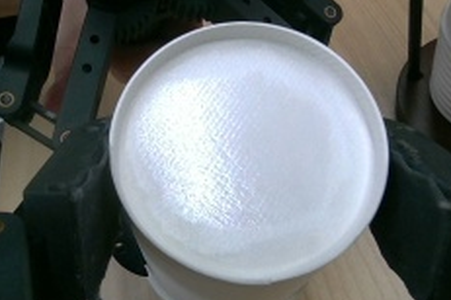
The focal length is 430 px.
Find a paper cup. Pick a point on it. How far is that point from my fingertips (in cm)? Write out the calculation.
Where the fingertips would meet: at (239, 149), depth ~ 11.2 cm
Paper cup: at (248, 143), depth ~ 8.6 cm
Ahead = object depth - fingertip depth = 8.6 - 11.2 = -2.6 cm
Right of the fingertips ~ 0.0 cm
Down from the fingertips ~ -0.3 cm
Distance = sqrt(ahead**2 + right**2 + down**2) = sqrt((-2.6)**2 + 0.0**2 + (-0.3)**2) = 2.6 cm
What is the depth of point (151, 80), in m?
0.091
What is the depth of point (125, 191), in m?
0.080
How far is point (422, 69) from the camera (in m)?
0.256
